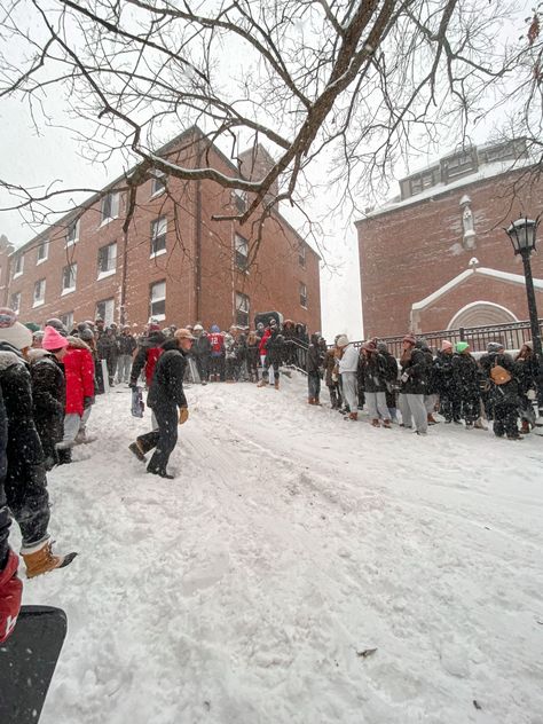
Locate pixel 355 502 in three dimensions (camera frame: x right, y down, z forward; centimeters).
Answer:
(88, 147, 335)

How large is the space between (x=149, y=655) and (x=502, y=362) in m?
7.26

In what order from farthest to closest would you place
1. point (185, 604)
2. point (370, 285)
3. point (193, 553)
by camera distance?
point (370, 285)
point (193, 553)
point (185, 604)

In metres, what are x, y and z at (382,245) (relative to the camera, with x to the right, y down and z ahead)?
(7.83, -8.24, 22.62)

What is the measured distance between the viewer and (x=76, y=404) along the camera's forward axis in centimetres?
472

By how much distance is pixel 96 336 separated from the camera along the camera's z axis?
9.58m

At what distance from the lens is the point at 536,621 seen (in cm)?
189

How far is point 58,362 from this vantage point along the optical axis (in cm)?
453

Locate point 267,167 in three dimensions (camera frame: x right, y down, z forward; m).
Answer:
(-0.10, -4.96, 8.16)

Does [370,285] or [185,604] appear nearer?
[185,604]

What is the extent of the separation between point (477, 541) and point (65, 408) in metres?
5.19

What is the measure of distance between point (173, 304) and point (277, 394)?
8.61 m

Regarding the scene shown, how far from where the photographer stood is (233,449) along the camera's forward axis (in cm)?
505

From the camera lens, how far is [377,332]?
2214 centimetres

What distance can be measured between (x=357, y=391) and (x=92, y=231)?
18.8m

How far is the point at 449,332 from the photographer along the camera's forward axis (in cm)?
1179

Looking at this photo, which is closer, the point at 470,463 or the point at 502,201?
the point at 470,463

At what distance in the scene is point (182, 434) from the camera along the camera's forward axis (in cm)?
563

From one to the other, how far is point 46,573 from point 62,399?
1.86 m

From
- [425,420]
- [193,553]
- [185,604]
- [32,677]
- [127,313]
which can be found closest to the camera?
[32,677]

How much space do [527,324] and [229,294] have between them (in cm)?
1241

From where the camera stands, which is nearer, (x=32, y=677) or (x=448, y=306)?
(x=32, y=677)

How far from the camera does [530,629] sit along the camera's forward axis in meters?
1.84
